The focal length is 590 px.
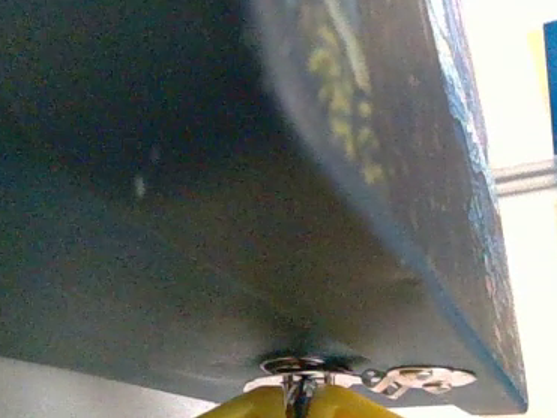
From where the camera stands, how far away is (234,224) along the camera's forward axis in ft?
0.167

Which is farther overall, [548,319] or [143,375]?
[548,319]

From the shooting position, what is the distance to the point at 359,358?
0.099m

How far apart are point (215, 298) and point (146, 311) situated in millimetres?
12

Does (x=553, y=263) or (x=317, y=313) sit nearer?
(x=317, y=313)

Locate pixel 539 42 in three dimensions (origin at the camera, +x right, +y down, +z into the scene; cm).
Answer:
(24.6, -15.6, 54.6)

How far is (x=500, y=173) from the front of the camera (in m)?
0.761

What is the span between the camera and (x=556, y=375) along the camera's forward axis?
670 millimetres

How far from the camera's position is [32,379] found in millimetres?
103

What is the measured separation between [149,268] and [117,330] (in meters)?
0.028

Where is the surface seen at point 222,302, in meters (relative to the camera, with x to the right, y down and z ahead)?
(-0.007, 0.011, 0.072)

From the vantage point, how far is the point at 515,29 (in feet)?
1.733

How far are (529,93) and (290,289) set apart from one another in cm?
62.2

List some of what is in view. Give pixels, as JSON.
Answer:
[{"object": "blue tin", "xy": [107, 113]}]

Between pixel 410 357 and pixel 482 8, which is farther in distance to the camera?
pixel 482 8

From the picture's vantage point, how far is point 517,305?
718 mm

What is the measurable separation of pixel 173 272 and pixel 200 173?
0.022 metres

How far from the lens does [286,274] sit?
0.202 feet
